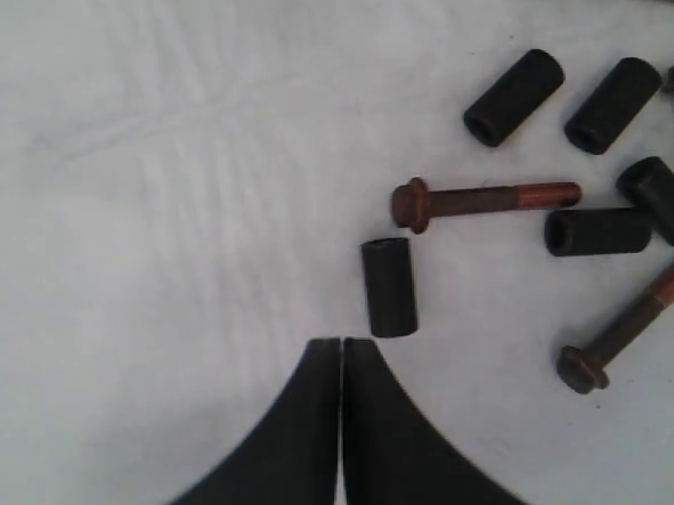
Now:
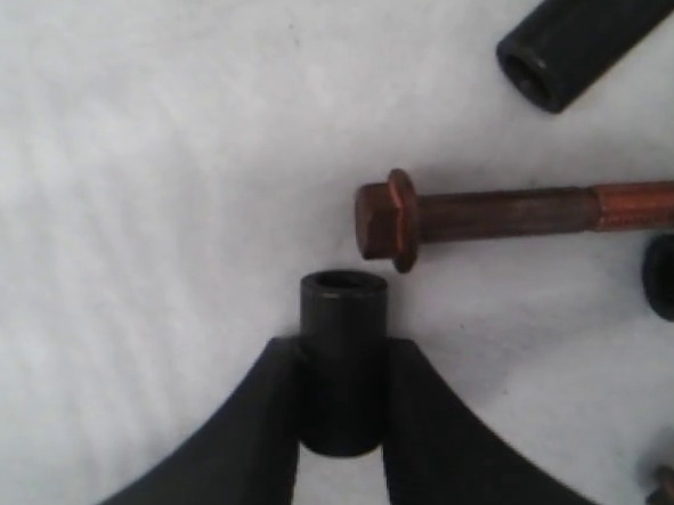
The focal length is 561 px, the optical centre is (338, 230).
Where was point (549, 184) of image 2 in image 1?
[492, 187]
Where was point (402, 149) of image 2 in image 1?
[414, 169]
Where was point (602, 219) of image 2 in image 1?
[521, 203]
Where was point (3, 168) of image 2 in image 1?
[199, 183]
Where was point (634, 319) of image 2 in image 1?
[541, 262]
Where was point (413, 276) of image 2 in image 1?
[423, 240]
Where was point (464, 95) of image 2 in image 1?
[446, 140]
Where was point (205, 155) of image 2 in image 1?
[309, 174]
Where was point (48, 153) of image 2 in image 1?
[223, 174]
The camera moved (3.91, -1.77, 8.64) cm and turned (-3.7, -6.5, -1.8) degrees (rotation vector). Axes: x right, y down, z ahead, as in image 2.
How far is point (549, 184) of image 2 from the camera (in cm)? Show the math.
In image 1: (492, 187)
Lens distortion: small
Without the rotation = (492, 187) rotated by (3.7, 6.5, 1.8) degrees = (566, 154)
Disparity in y = 154 - 184 = -30 px
Pixels from centre = 154 - 230 = -76 px
Depth = (focal length * move down - pixels from centre * move ahead) / disparity = (561 * (-1.77) - (-76) * 8.64) / (-30) = (-992.97 - (-656.64)) / (-30) = -336.33 / (-30) = 11.2 cm
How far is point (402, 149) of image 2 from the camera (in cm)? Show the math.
In image 1: (414, 169)
Lens distortion: small
Without the rotation = (414, 169) rotated by (3.7, 6.5, 1.8) degrees = (484, 134)
Disparity in x = 484 - 402 = 82 px
Pixels from centre = 484 - 338 = 146 px
Depth = (focal length * move right - pixels from centre * move ahead) / disparity = (561 * 3.91 - 146 * 8.64) / 82 = (2193.51 - 1261.44) / 82 = 932.07 / 82 = 11.4 cm
